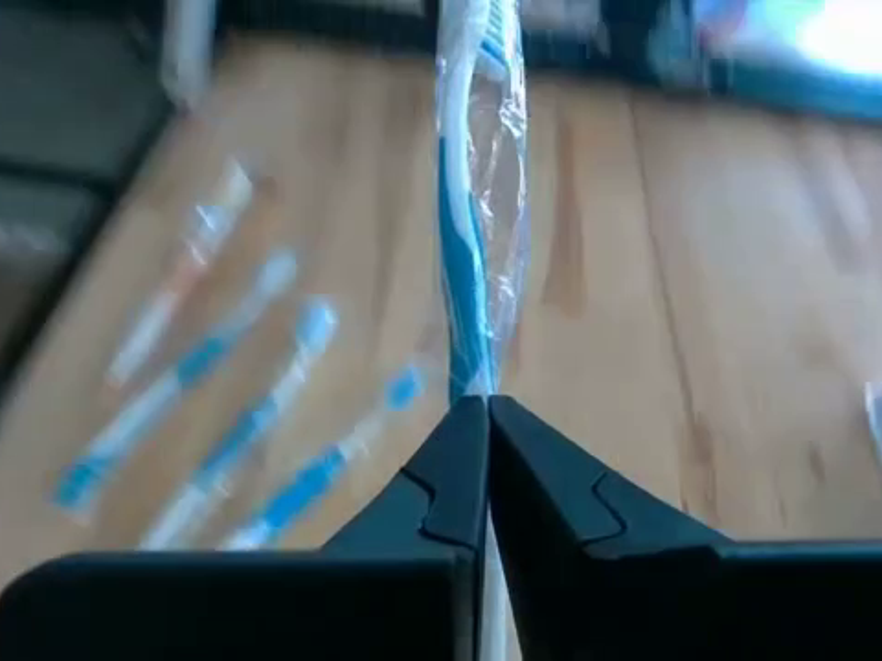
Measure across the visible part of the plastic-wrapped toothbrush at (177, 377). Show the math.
True size: about 18.7 cm
Opposite edges: (61, 504), (291, 254)
Apparent size = sqrt((291 - 61)^2 + (504 - 254)^2) = 340 px
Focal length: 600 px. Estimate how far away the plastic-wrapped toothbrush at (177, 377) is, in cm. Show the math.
Depth = focal length * true size / apparent size = 600 * 18.7 / 340 = 33.0 cm
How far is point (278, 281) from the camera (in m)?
0.372
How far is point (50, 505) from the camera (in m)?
0.279
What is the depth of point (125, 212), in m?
0.397
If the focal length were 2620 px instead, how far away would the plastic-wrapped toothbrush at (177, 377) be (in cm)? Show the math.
Depth = focal length * true size / apparent size = 2620 * 18.7 / 340 = 144.1 cm
